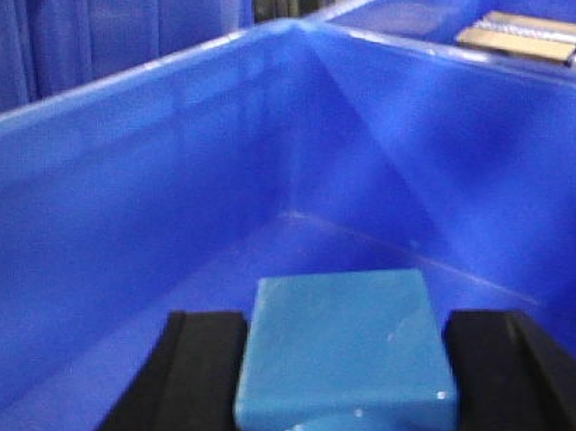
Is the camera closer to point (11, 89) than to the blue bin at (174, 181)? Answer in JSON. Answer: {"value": false}
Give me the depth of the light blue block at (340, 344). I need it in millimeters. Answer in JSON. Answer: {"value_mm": 101}
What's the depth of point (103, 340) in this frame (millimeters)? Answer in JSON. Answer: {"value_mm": 422}
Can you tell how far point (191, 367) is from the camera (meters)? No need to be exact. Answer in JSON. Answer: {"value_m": 0.10}
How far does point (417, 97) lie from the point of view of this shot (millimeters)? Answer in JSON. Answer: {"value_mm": 455}
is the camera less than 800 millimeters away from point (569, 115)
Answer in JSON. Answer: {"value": true}
